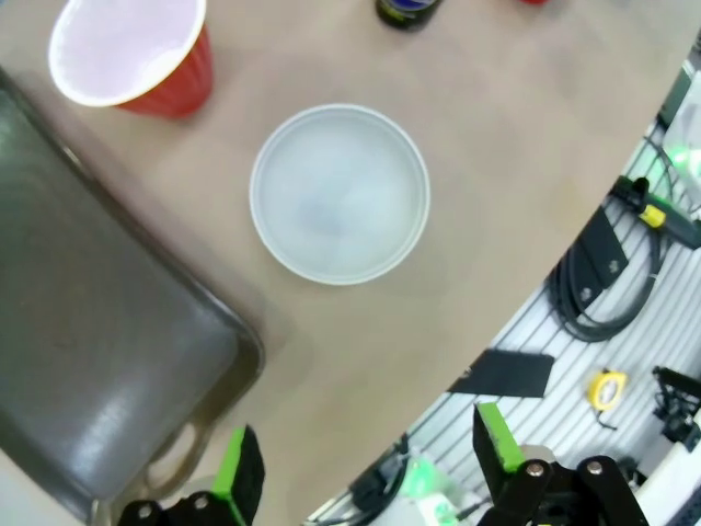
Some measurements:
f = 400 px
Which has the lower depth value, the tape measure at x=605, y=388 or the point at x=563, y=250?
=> the point at x=563, y=250
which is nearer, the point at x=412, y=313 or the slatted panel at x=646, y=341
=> the point at x=412, y=313
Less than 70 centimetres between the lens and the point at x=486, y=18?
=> yes
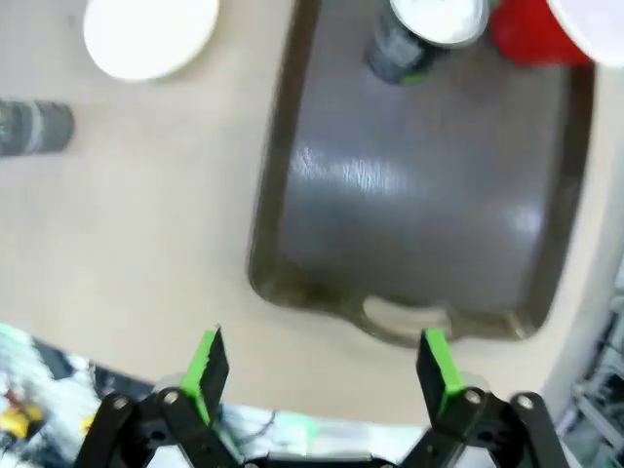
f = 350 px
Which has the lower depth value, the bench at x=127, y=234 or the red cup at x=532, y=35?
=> the red cup
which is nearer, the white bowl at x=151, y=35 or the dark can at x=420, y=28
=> the dark can
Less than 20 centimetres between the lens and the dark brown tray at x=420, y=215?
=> no
